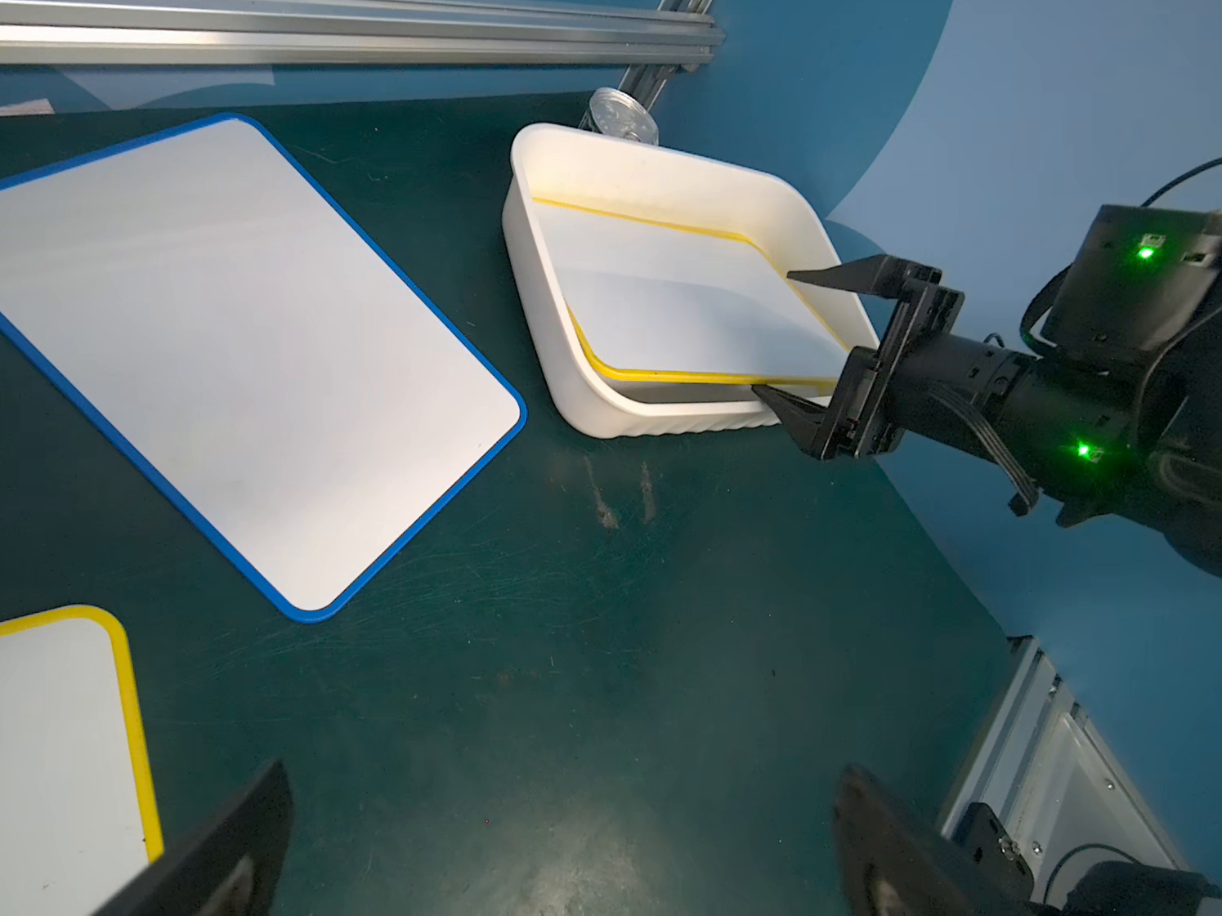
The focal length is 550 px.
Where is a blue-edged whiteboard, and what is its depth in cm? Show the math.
Position in the image: (172, 270)
Edge pixels: (66, 162), (422, 523)
Apparent size = √((422 - 66)² + (523 - 162)²) = 507 px
Real size ≈ 29.3 cm
Depth = focal length · real size / apparent size = 550 · 29.3 / 507 = 31.8 cm
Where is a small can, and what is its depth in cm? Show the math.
Position in the image: (614, 113)
Edge pixels: (588, 105), (656, 125)
Apparent size = √((656 - 588)² + (125 - 105)²) = 71 px
Real size ≈ 6.7 cm
Depth = focal length · real size / apparent size = 550 · 6.7 / 71 = 51.9 cm
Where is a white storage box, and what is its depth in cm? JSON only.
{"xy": [593, 172], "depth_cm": 46.0}
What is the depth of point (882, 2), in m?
0.474
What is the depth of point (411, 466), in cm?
34.9
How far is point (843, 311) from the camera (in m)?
0.532
